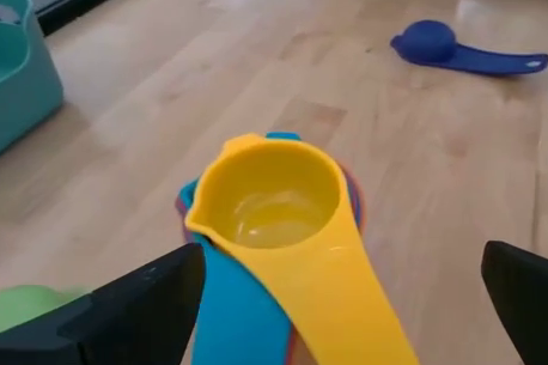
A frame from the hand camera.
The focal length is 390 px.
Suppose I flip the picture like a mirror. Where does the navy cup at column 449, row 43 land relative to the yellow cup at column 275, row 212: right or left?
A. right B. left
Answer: B
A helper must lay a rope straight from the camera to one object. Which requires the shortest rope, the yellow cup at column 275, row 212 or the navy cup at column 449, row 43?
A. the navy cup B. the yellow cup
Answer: B
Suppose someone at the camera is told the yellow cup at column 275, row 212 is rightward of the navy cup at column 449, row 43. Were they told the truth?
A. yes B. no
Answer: B
